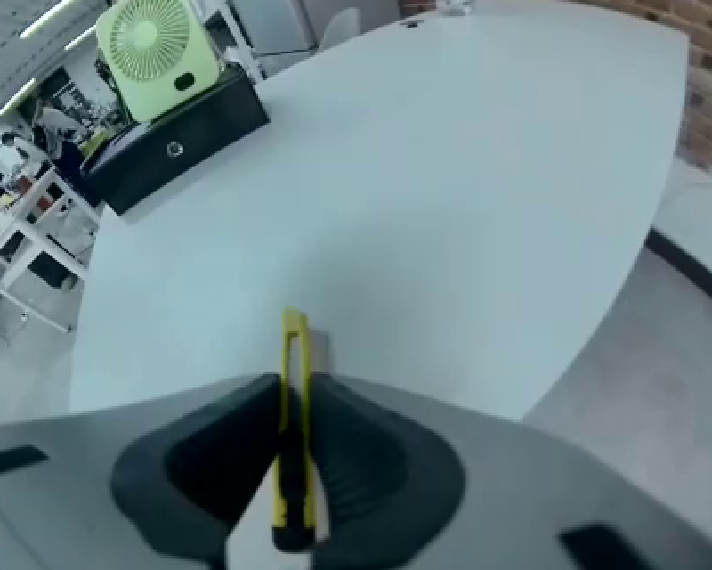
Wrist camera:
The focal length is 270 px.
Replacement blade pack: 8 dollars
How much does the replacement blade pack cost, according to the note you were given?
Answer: 8 dollars
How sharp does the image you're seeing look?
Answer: The image looks rather soft and slightly blurry.
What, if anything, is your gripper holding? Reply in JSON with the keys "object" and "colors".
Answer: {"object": "utility knife", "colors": ["yellow", "black"]}
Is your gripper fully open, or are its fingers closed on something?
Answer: Its fingers are closed on something.
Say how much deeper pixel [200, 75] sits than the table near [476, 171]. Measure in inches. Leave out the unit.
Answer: 1.5
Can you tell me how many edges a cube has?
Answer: A cube has twelve edges.
